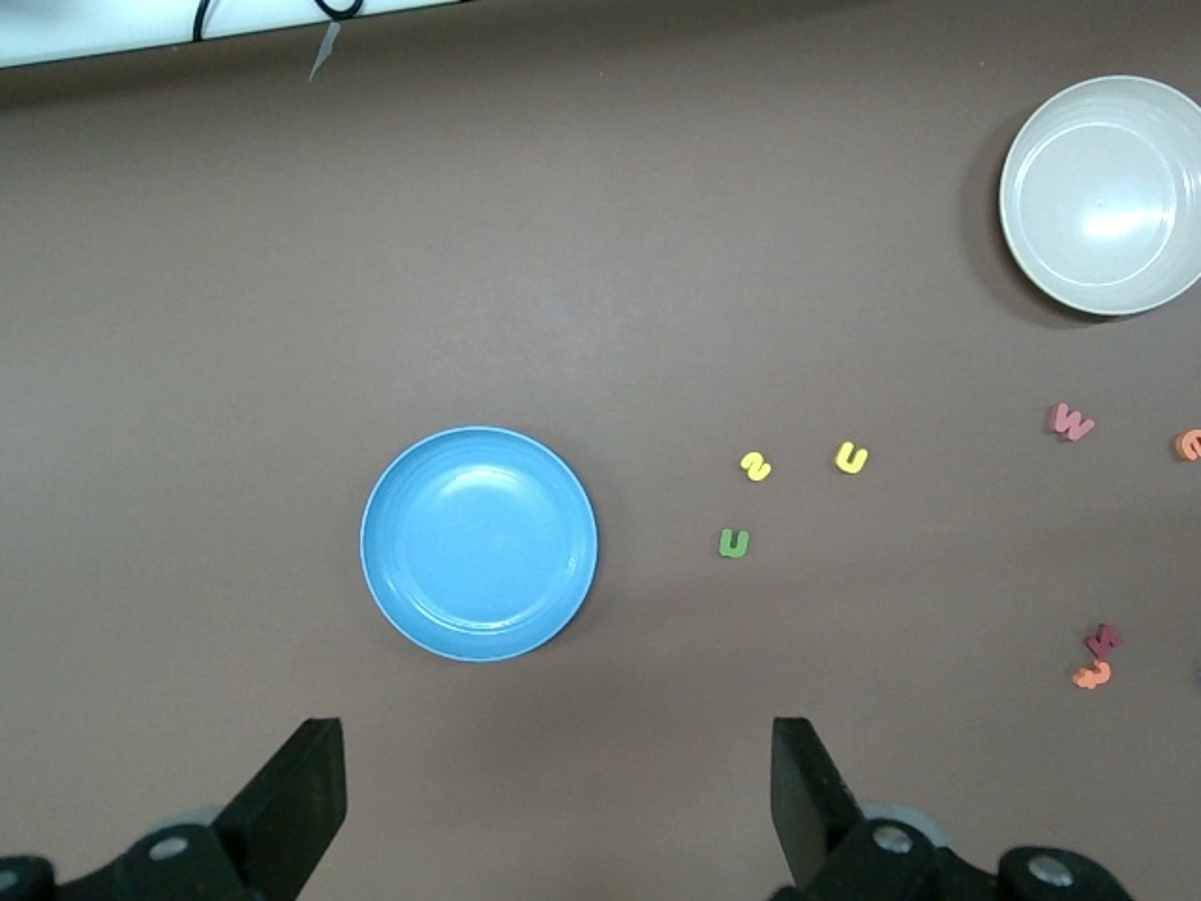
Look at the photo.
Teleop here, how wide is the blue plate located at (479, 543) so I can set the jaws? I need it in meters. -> 0.199 meters
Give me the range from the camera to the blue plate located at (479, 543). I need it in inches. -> 24.6 inches
